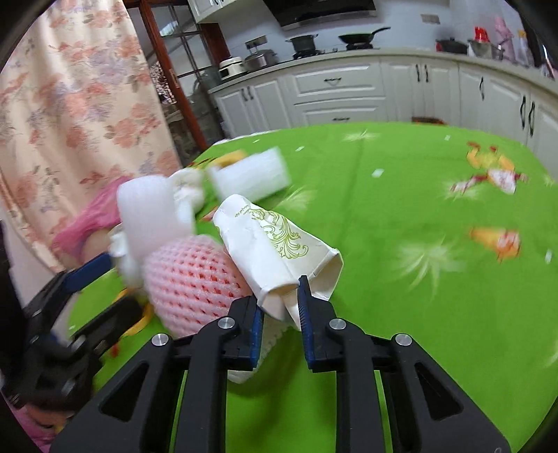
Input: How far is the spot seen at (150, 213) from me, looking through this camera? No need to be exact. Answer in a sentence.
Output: The spot seen at (150, 213) has a depth from the camera of 16 centimetres.
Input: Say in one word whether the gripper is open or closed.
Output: Open
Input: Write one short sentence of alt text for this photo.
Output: A black gripper reaches towards a white paper cup among clutter on a table in a kitchen.
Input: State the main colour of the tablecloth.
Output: Bright green
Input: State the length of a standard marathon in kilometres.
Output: A standard marathon is about 42.2 kilometres long.
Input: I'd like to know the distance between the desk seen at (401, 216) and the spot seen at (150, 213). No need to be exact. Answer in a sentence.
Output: The 3D distance between the desk seen at (401, 216) and the spot seen at (150, 213) comes to 23 centimetres.
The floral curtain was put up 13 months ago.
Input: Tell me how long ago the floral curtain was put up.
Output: 13 months ago
